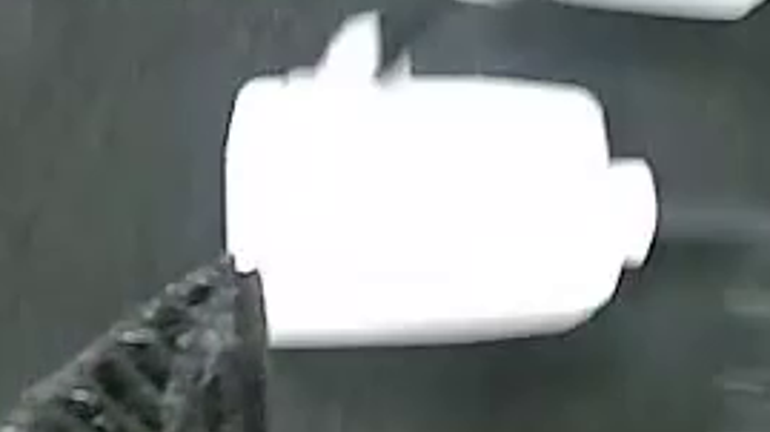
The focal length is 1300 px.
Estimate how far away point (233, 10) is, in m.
0.185
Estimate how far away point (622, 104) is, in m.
0.191
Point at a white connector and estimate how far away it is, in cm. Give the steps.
Position in the image: (407, 210)
Edge pixels: (224, 181), (651, 181)
Size in the image = 651 - 224 = 427 px
True size: about 5.8 cm
Distance = focal length * true size / size in the image = 1300 * 5.8 / 427 = 17.7 cm
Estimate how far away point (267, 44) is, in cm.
18.4
